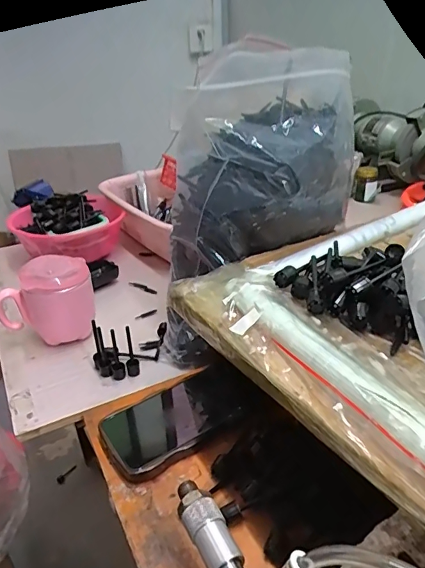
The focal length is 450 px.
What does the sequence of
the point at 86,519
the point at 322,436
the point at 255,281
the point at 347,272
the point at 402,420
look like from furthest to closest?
1. the point at 86,519
2. the point at 255,281
3. the point at 347,272
4. the point at 322,436
5. the point at 402,420

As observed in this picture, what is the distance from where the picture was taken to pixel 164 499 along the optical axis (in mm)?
366

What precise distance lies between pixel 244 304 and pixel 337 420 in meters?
0.121

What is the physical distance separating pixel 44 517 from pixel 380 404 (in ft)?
3.820

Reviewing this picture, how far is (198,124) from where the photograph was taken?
43.8 centimetres

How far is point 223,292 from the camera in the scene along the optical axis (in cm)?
36.6

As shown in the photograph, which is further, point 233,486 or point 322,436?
point 233,486

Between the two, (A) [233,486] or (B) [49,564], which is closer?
(A) [233,486]

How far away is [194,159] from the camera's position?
18.65 inches

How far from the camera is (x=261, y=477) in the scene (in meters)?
0.361

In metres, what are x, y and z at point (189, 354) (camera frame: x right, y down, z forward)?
(-0.026, 0.081, 0.514)

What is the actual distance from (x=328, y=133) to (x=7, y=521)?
0.827 metres

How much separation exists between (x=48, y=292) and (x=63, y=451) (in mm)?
958

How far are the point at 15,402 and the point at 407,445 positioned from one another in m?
0.400

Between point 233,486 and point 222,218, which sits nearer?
point 233,486

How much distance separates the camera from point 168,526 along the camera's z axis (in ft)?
1.139

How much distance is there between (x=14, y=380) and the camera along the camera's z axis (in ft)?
1.651

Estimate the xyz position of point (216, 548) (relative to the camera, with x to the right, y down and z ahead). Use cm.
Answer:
(0.2, 15.5, 26.1)

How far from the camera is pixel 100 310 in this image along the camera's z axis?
0.623 meters

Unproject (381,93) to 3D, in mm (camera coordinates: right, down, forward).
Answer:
(442, -495, 1163)

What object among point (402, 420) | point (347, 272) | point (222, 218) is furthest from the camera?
point (222, 218)

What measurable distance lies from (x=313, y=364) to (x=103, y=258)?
54.1 cm

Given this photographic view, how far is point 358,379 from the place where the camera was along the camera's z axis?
0.259 meters
